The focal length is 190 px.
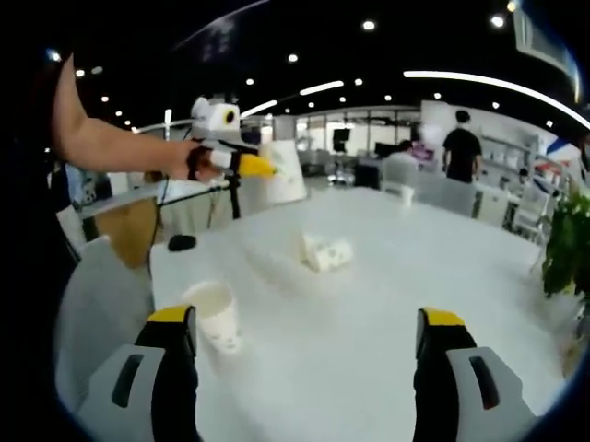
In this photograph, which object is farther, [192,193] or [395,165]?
[395,165]

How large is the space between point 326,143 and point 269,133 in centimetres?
185.8

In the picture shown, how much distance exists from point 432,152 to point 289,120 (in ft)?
15.135

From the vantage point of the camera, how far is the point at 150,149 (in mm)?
253

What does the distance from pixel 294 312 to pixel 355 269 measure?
18.3cm

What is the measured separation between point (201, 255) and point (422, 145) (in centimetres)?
306.4

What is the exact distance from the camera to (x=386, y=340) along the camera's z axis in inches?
9.74

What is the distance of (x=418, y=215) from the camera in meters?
0.754

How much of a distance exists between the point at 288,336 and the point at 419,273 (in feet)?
1.082

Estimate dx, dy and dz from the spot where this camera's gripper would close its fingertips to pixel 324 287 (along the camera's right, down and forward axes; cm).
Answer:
(2.9, 7.2, 24.8)

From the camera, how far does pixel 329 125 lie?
18.257ft

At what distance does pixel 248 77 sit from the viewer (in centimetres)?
345.1

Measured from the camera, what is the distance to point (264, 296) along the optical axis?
1.159 feet

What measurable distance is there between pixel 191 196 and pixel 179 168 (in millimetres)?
331

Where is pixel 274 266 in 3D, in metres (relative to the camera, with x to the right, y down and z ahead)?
(-0.071, 0.098, 0.444)

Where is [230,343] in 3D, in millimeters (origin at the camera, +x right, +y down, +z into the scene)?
(-100, 163, 216)

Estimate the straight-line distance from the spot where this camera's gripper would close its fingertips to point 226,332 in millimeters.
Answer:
156

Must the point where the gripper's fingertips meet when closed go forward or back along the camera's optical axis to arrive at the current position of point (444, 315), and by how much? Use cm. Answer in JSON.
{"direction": "back", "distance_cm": 5.2}

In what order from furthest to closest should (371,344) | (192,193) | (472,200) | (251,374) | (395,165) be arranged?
(395,165) > (472,200) > (192,193) > (371,344) > (251,374)

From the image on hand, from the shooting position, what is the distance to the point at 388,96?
13.290 feet

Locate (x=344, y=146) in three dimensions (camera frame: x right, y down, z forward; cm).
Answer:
(100.2, -196.9, 463.8)

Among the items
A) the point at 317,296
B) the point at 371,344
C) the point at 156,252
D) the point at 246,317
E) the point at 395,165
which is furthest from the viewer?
the point at 395,165

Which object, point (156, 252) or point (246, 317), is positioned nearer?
point (246, 317)

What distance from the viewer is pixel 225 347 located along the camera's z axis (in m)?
0.212

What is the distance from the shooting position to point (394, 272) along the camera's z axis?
411 mm

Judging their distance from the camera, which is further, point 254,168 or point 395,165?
point 395,165

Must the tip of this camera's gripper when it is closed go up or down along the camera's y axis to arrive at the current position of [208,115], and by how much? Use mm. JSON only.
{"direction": "up", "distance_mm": 227}
